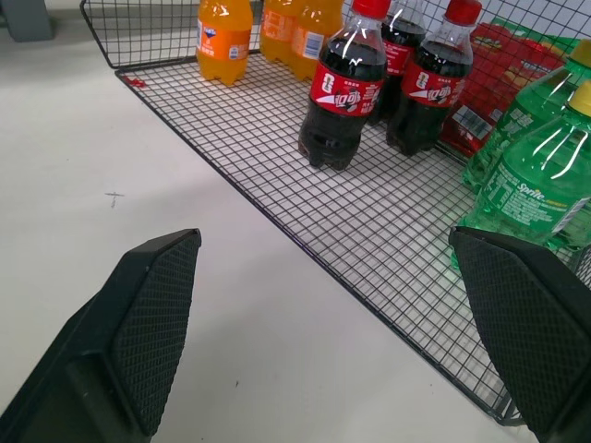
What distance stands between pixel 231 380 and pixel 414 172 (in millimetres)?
304

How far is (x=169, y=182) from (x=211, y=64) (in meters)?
0.191

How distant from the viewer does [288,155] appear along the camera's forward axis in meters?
0.375

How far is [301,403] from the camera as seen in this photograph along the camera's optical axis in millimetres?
201

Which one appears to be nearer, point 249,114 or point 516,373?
point 516,373

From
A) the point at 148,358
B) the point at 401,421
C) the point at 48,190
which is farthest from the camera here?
the point at 48,190

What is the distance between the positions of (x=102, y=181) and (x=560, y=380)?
1.003 ft

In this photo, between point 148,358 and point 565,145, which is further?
point 565,145

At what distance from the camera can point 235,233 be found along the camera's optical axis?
28.0 cm

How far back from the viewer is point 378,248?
306mm

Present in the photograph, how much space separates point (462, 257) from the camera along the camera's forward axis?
0.314ft

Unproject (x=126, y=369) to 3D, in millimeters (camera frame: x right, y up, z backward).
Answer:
(-28, -25, -62)

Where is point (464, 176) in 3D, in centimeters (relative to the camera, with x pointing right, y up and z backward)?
(19.1, 4.9, -40.2)

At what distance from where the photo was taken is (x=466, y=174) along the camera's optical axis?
1.302 feet

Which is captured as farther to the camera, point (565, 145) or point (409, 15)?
point (409, 15)

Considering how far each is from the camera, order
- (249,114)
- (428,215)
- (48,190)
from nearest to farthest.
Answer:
1. (48,190)
2. (428,215)
3. (249,114)

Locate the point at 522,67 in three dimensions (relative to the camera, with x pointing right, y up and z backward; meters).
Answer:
(0.258, 0.171, -0.403)

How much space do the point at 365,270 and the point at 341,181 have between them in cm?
11.2

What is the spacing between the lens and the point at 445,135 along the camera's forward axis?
0.448 m

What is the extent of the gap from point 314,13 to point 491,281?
1.464 feet

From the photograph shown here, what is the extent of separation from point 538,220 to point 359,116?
16.5cm

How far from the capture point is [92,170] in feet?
0.969

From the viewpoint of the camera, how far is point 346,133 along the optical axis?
34.0 centimetres
